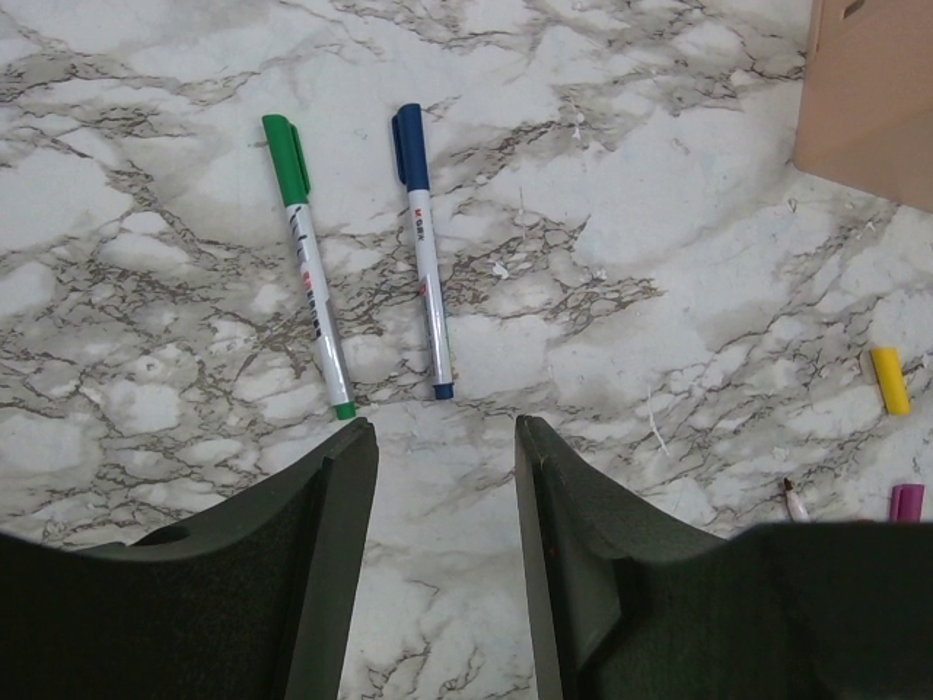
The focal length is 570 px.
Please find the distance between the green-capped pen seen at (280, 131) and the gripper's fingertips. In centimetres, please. That's about 17.8 cm.
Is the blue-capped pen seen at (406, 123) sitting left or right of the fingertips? It's left for the blue-capped pen seen at (406, 123).
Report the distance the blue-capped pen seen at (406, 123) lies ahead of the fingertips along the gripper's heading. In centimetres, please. The blue-capped pen seen at (406, 123): 17.7 cm.
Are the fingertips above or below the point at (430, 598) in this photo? The fingertips appear above the point at (430, 598) in the photo.
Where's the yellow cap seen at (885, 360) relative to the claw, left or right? From what I can see, right.
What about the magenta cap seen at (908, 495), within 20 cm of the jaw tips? No.
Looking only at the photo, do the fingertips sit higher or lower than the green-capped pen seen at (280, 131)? In the photo, the fingertips appear lower than the green-capped pen seen at (280, 131).
